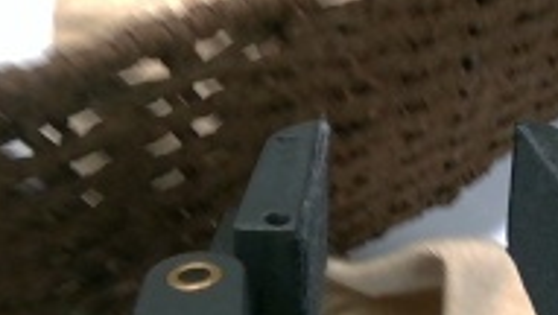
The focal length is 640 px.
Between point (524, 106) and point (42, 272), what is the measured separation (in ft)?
0.61

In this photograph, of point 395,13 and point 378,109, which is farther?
point 378,109

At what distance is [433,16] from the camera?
0.559 feet

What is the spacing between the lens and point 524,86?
23.4 centimetres

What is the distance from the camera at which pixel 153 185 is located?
14.7 cm

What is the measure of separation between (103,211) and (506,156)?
184 mm

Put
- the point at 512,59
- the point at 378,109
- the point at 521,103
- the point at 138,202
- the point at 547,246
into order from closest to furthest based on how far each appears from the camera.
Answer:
1. the point at 547,246
2. the point at 138,202
3. the point at 378,109
4. the point at 512,59
5. the point at 521,103

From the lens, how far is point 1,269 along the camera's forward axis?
0.14m

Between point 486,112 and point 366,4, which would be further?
point 486,112

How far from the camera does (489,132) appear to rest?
9.35 inches

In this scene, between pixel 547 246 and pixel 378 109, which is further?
pixel 378 109

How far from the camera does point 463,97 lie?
0.21 m

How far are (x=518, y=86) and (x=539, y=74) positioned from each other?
14 millimetres

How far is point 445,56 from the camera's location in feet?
0.61

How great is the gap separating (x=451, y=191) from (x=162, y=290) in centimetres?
19.4

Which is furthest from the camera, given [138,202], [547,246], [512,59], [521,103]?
[521,103]

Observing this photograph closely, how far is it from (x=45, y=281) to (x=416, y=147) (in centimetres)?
11.9

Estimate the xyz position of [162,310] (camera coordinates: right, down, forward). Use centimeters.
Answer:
(-1.1, 1.5, 6.5)

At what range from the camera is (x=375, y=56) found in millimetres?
166

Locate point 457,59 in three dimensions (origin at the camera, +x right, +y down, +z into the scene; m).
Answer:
(0.056, -0.031, 0.193)

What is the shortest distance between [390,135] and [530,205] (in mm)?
103

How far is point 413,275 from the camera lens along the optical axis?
16.4cm

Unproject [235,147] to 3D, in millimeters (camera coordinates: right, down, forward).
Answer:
(-10, -3, 155)
